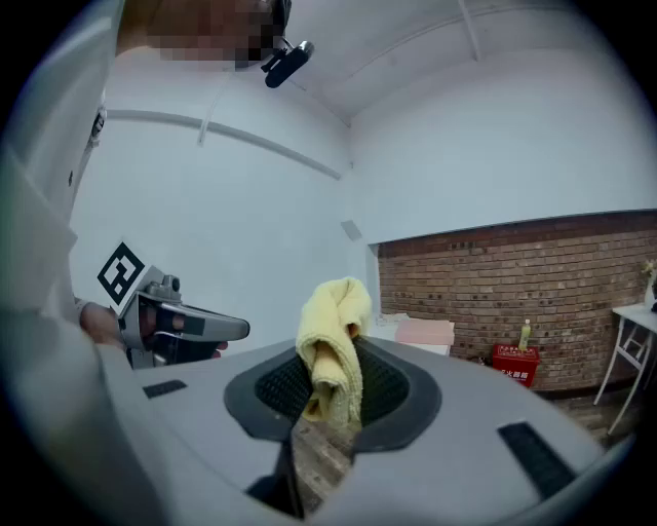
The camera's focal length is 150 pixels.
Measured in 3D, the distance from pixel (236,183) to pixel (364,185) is 118.9 cm.
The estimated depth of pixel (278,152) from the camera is 108.9 cm.
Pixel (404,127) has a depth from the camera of 114.7 cm.
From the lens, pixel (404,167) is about 119.7 cm away.
